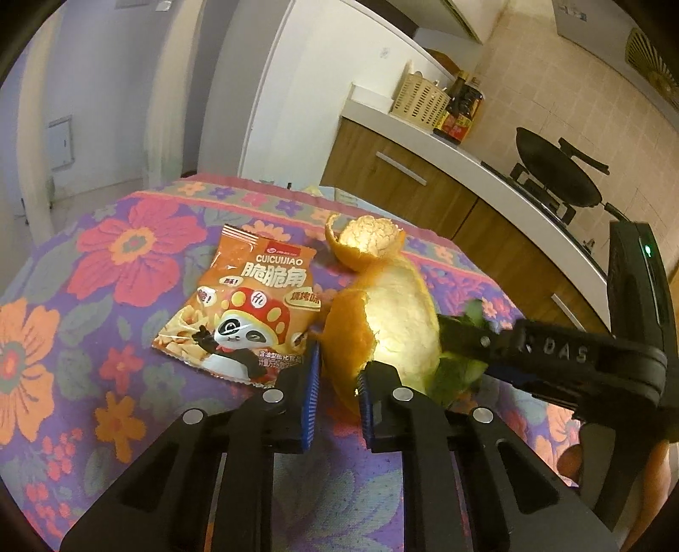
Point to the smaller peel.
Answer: <365, 244>
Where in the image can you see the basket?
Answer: <420, 100>
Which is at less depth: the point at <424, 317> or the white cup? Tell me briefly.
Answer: I don't see any white cup in this image.
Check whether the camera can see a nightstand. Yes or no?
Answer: No.
